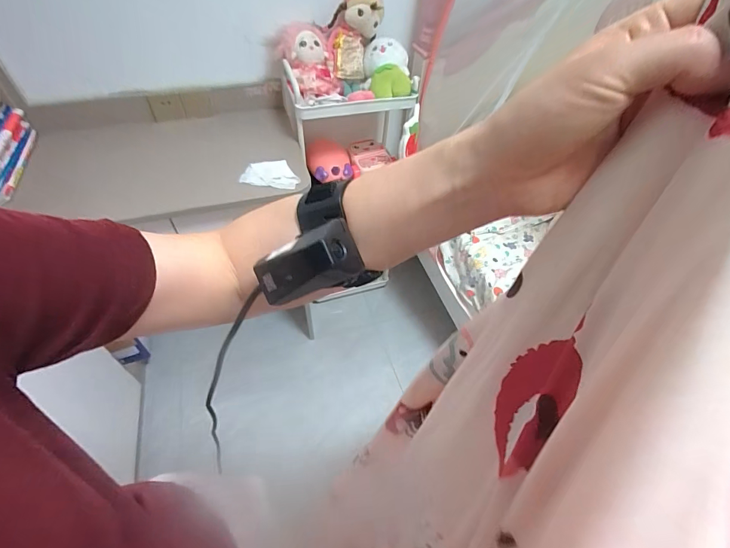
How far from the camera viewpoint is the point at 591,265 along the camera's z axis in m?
0.181

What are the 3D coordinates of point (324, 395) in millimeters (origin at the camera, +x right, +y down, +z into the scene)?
(-160, 476, 1450)

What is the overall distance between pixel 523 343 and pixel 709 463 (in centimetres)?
10.9

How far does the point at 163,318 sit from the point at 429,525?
29.0cm

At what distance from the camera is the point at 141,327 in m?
0.250

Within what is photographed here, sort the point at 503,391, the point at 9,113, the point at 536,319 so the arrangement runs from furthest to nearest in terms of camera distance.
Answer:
the point at 9,113 > the point at 503,391 > the point at 536,319

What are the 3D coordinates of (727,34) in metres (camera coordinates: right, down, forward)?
(0.134, -0.088, 0.136)

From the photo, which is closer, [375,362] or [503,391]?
[503,391]

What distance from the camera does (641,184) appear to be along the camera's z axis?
161mm

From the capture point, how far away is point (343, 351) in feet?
5.201

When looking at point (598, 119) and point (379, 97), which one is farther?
point (379, 97)

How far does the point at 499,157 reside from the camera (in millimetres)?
180

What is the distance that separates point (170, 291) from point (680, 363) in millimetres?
261

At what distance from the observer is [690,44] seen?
13.6 cm

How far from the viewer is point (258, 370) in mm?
1497

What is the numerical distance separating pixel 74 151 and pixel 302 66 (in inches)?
30.34

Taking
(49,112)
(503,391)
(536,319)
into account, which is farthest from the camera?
(49,112)

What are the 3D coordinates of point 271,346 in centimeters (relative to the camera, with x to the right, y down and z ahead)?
(-39.0, 30.3, 154.7)

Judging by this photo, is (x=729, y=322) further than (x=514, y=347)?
No

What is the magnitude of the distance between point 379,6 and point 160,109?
0.677 meters

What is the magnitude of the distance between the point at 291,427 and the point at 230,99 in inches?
44.66

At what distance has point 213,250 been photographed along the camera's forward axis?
26.0cm

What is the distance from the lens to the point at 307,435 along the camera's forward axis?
4.425 feet
